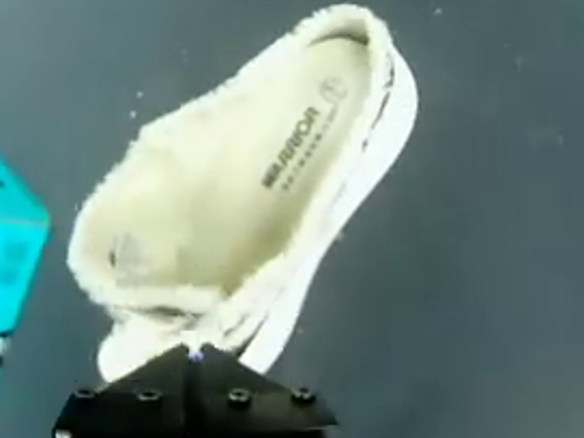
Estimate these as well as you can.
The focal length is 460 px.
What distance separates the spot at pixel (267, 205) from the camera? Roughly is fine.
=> Roughly 24 centimetres
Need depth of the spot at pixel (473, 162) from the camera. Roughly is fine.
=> Roughly 23 centimetres
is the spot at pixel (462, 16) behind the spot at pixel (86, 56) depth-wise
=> No
